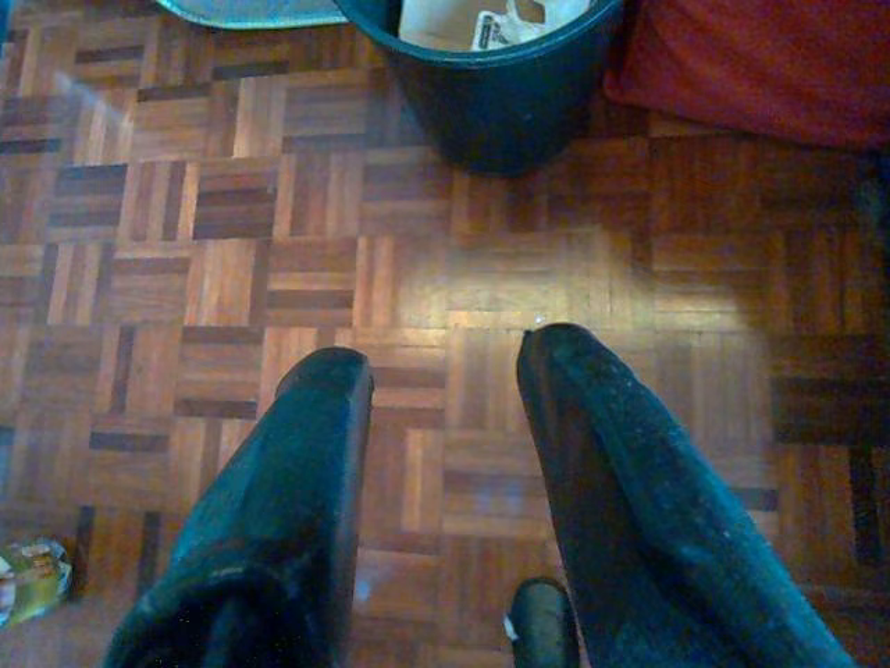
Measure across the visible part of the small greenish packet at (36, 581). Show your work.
Real size ≈ 9.4 cm
Edges: (36, 539), (36, 615)
Size in pixels = 615 - 539 = 76 px
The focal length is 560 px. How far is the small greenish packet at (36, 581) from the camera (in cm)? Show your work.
Depth = focal length × real size / size in pixels = 560 × 9.4 / 76 = 69.3 cm
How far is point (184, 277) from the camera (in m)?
0.810
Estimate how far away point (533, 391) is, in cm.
9.8
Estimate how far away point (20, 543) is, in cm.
78.9
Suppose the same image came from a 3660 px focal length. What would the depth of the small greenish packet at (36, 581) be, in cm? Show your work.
Depth = focal length × real size / size in pixels = 3660 × 9.4 / 76 = 452.7 cm
